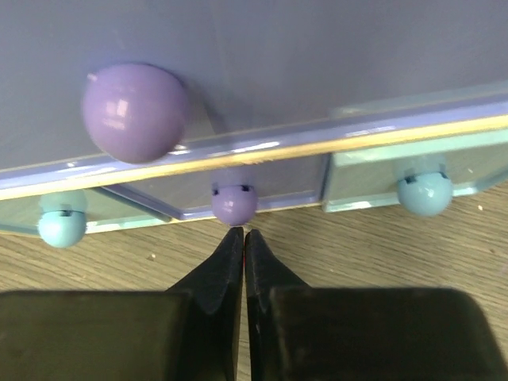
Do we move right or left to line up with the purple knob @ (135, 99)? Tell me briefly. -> Left, as far as I can tell.
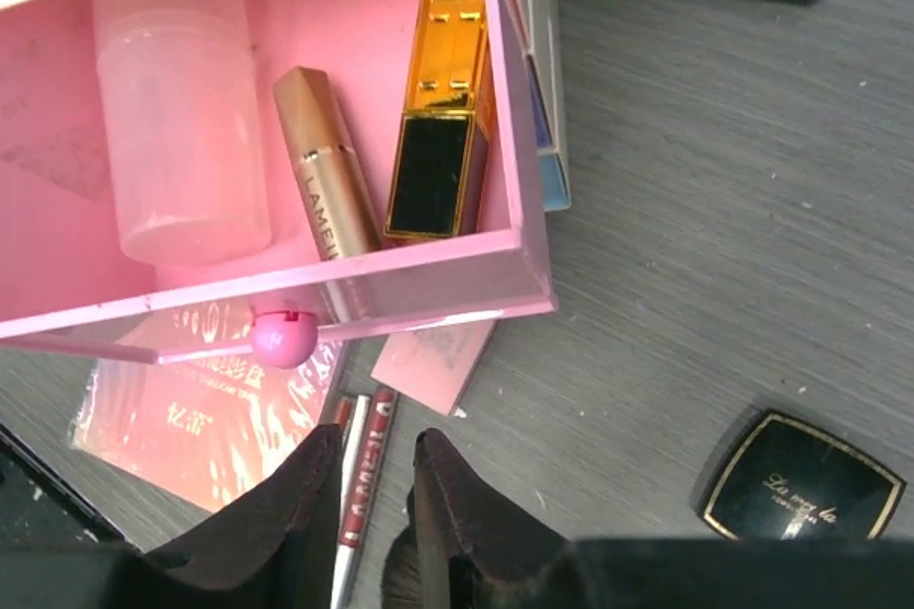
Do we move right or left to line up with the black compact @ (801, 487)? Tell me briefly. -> Right, as far as I can tell.
